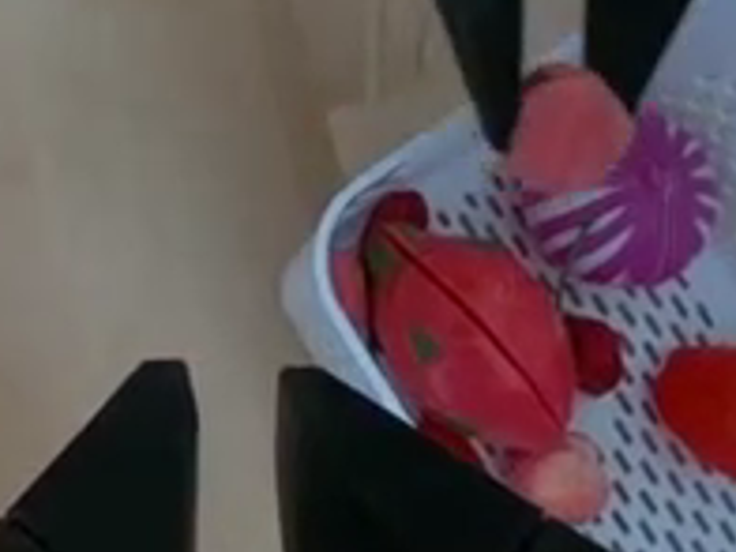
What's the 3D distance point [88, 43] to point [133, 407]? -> approximately 29.7 cm
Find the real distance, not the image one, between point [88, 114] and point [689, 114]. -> approximately 18.1 cm
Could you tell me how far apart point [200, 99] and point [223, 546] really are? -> approximately 13.8 cm
